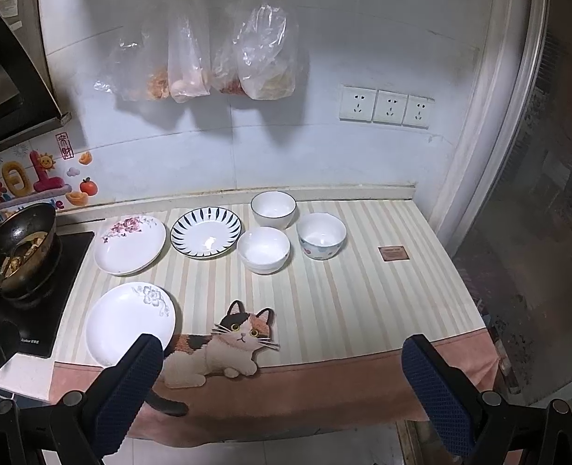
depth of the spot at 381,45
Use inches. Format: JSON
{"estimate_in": 21.3}
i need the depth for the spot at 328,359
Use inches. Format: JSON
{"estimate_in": 19.1}
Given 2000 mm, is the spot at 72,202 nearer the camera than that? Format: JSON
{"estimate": true}
